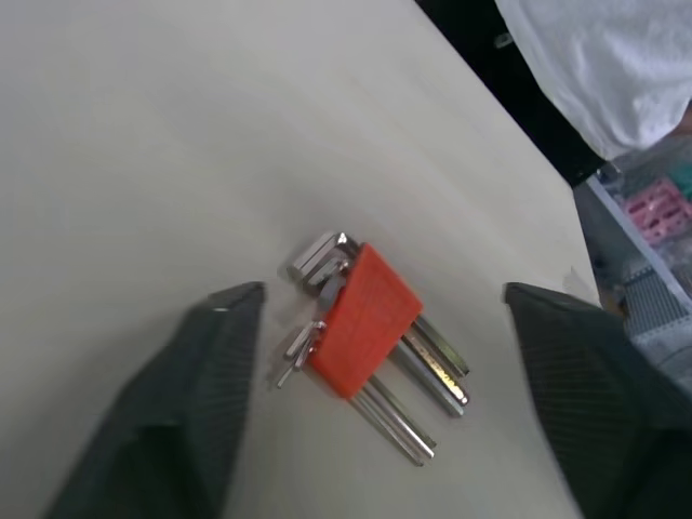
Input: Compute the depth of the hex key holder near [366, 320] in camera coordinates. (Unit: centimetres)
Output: 11.7
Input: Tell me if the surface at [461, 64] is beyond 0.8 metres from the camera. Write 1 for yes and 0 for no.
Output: 0
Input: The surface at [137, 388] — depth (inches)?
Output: 2.6
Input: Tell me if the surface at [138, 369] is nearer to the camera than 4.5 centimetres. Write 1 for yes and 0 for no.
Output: 0
